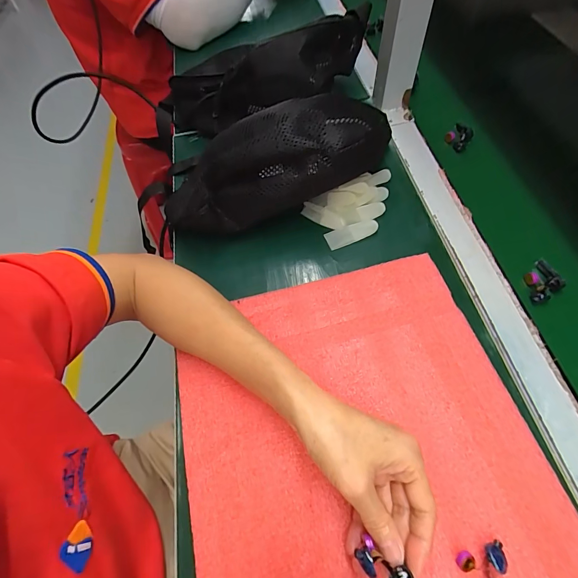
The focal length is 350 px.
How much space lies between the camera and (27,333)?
0.735 feet

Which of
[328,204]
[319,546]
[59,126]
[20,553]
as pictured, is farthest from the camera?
[59,126]

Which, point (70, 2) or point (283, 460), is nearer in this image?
point (283, 460)

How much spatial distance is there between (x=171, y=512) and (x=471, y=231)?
433 millimetres

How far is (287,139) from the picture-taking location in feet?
1.077

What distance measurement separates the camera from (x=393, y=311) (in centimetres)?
33.0

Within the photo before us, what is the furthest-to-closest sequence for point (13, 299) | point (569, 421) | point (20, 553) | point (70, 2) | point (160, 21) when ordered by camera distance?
point (70, 2), point (160, 21), point (569, 421), point (13, 299), point (20, 553)

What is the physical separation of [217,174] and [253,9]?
539mm

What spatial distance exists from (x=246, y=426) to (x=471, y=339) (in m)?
0.212

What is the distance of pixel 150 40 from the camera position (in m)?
0.685

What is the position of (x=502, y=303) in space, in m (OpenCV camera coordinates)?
(0.205, 0.014, 0.333)

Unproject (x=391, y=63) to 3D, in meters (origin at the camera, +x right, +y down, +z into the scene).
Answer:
(0.128, -0.282, 0.433)

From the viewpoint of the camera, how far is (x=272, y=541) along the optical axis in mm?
248

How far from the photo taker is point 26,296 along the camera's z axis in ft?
0.742

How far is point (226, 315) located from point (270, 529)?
161mm

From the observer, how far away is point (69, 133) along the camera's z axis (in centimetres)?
58.0

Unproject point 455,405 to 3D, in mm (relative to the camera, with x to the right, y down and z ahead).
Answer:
(136, 95, 283)

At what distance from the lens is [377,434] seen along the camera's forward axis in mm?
225

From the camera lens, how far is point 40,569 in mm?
187

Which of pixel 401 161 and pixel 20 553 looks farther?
pixel 401 161

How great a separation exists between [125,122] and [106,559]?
1027 millimetres

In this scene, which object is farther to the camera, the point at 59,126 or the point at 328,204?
the point at 59,126

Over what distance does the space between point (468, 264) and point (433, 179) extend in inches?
4.89
